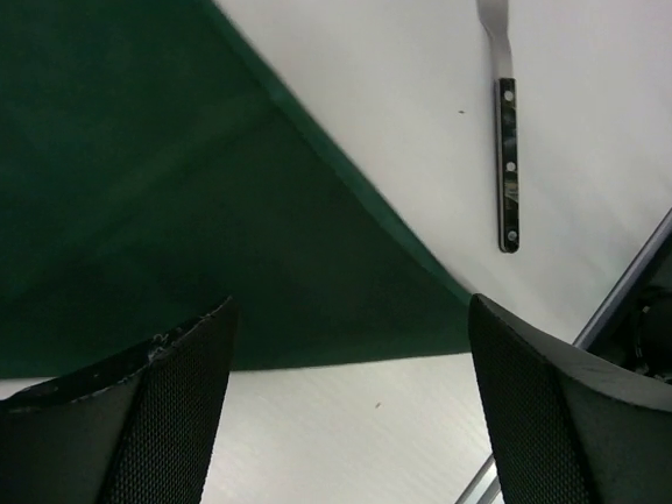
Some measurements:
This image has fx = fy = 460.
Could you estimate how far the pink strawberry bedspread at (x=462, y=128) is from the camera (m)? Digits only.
not found
Locate a napkin and estimate the distance from the camera (m).
(x=150, y=177), 0.237 meters
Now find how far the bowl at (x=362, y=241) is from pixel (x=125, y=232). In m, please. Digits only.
not visible
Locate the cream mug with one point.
not in view
